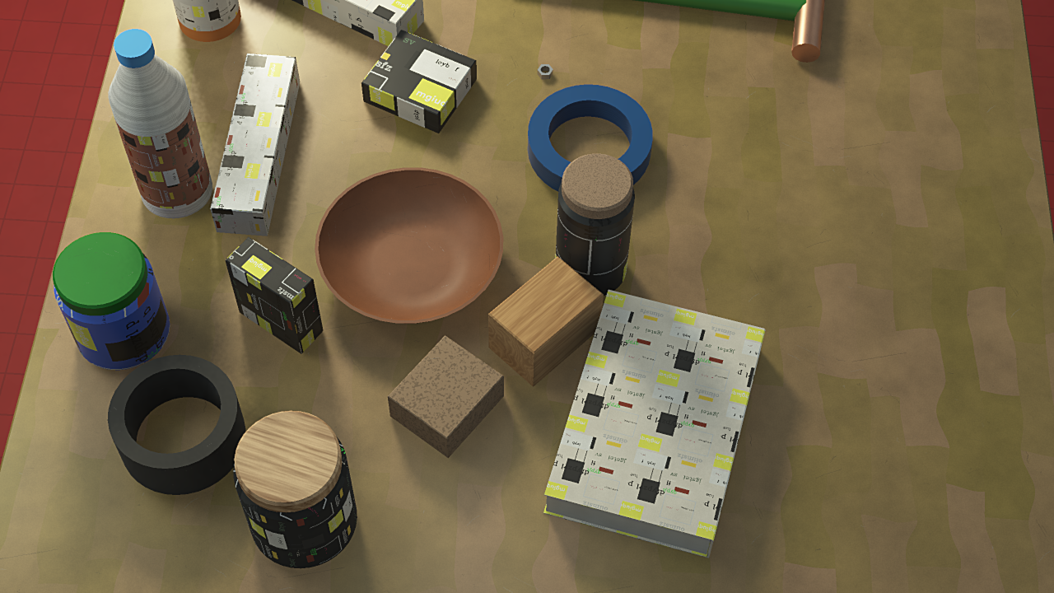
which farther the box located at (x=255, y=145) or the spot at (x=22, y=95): the spot at (x=22, y=95)
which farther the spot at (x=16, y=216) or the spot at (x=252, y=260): the spot at (x=16, y=216)
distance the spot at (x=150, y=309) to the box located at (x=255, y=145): 0.2 meters
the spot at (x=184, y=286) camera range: 1.4 meters
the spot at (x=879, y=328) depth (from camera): 1.4 meters
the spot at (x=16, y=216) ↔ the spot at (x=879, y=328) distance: 1.3 meters
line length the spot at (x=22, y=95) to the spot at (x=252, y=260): 1.2 meters
